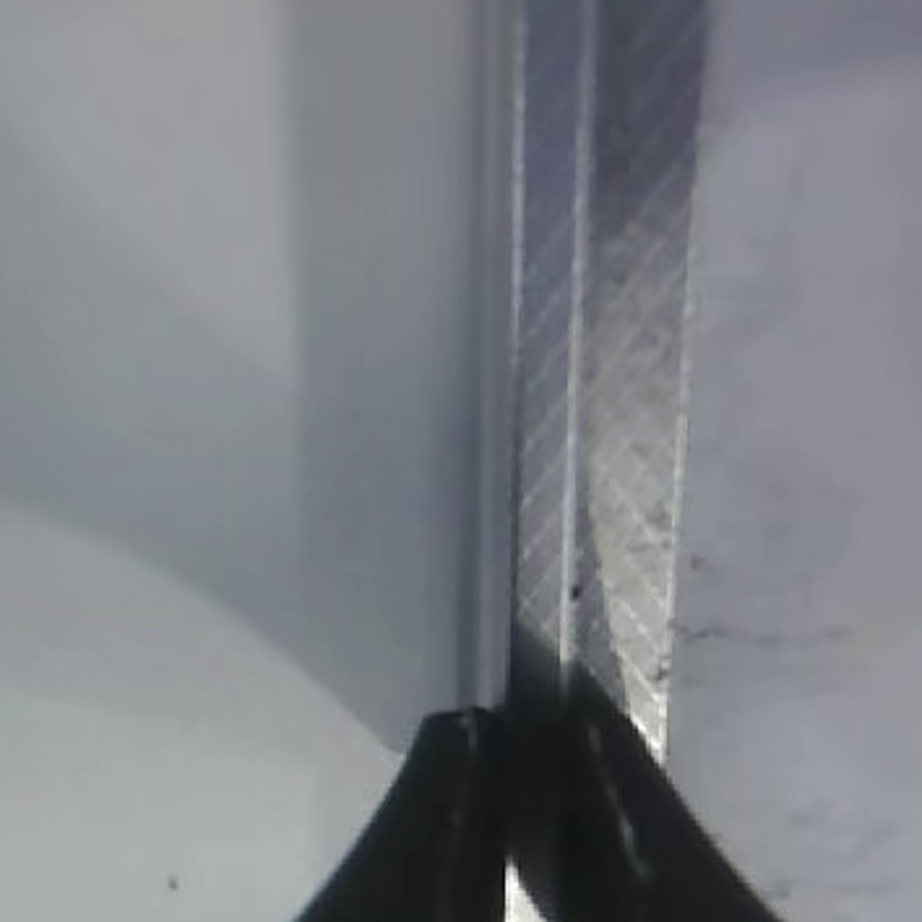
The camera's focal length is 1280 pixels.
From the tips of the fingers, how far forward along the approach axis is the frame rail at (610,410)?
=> Approx. 0.017 m.
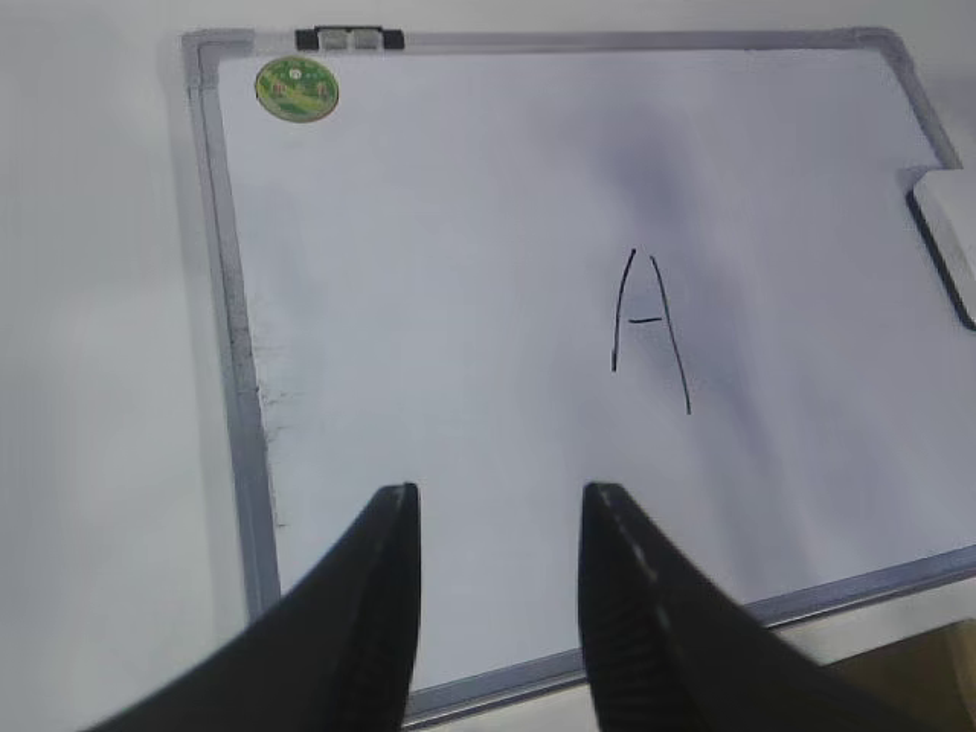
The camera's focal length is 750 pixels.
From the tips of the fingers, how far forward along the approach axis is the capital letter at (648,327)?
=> Approx. 0.381 m.
